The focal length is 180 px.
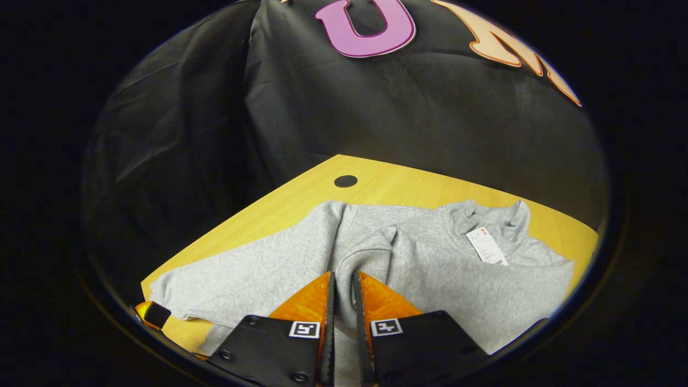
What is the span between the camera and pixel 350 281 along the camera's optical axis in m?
0.12

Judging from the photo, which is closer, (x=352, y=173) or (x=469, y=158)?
(x=469, y=158)

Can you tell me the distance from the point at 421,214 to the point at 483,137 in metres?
0.24

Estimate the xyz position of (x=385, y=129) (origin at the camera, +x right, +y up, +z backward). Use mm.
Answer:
(106, 184, -413)

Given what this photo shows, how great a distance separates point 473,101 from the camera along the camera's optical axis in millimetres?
235

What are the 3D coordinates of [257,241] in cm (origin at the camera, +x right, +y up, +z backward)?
(-14.8, -9.3, -26.7)

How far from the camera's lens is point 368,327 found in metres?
0.06

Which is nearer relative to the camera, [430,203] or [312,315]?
[312,315]

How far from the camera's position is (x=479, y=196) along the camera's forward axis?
30.0 cm

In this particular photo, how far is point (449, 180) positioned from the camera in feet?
1.22

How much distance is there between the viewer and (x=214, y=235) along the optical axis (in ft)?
0.99

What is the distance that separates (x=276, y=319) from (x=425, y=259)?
0.18 metres

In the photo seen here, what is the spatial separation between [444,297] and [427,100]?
1.306 ft

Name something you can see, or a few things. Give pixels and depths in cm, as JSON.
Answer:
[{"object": "sleeve", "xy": [365, 258], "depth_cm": 16.2}, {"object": "grey garment", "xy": [431, 269], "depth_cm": 16.5}, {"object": "wooden table", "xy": [398, 183], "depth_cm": 39.1}]

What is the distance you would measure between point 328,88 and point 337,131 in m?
0.15

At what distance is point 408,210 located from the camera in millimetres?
286

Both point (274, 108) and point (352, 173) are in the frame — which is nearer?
point (352, 173)

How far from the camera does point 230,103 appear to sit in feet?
1.88
